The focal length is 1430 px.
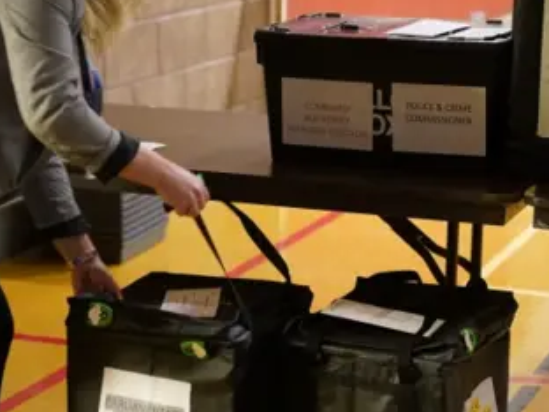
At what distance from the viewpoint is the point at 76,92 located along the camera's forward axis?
7.30 feet

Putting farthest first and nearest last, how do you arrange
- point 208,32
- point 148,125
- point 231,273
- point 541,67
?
point 208,32 > point 231,273 > point 148,125 > point 541,67

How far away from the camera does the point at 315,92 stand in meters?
2.60

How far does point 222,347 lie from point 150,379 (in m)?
0.15

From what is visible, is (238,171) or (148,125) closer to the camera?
(238,171)

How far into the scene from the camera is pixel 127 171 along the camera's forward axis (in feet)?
7.51

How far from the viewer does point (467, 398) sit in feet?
7.71

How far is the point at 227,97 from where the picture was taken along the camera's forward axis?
589cm

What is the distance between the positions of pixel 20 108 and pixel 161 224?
2.55m

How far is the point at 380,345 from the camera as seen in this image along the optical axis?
7.57 ft

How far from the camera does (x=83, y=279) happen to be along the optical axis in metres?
2.61

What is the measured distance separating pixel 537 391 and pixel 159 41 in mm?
2397

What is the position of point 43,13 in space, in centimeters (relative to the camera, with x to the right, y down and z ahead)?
(-35, -29, 220)

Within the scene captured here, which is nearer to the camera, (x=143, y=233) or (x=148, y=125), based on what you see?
(x=148, y=125)

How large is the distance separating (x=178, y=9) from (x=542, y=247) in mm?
1670

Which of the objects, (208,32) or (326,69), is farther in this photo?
(208,32)

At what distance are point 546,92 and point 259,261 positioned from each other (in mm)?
2265

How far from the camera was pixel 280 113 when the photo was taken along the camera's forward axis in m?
2.65

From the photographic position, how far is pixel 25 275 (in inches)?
173

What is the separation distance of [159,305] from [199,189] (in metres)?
0.24

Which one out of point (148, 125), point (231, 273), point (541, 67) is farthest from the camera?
point (231, 273)

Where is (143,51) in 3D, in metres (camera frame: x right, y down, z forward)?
(-0.47, -0.55, 5.21)

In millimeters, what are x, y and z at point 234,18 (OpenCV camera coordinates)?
(-161, -768, 5922)
